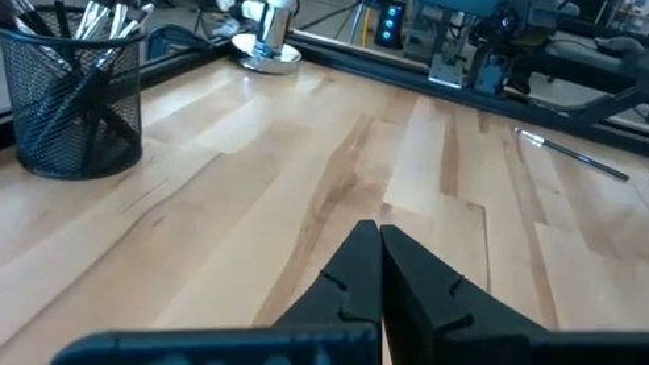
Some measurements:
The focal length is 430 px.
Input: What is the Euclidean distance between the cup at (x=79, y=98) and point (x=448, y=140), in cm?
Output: That's roughly 36.1 centimeters.
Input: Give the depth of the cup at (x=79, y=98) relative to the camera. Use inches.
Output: About 11.0 inches from the camera.
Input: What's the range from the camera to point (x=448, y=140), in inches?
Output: It's about 18.9 inches away.
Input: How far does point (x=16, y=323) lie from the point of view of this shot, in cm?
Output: Its depth is about 20.3 centimeters.
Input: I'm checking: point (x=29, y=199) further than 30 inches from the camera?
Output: No
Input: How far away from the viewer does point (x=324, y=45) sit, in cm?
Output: It's about 67.1 centimeters away.
